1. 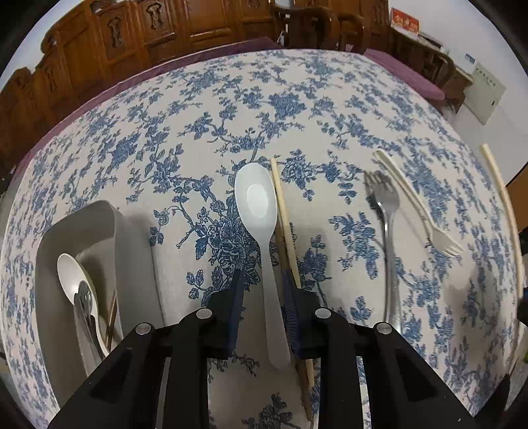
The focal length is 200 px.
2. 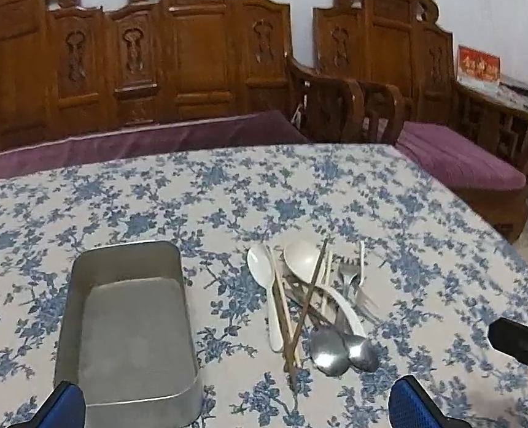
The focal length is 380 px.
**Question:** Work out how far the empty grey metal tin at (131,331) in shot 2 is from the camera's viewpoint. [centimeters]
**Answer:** about 36 centimetres

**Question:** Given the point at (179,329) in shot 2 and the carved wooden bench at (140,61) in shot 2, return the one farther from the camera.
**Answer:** the carved wooden bench at (140,61) in shot 2

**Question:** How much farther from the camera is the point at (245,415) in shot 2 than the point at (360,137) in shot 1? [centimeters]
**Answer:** 8 centimetres

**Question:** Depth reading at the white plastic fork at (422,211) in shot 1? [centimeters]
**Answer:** about 17 centimetres

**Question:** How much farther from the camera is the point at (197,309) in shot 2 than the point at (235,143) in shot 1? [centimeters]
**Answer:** 20 centimetres

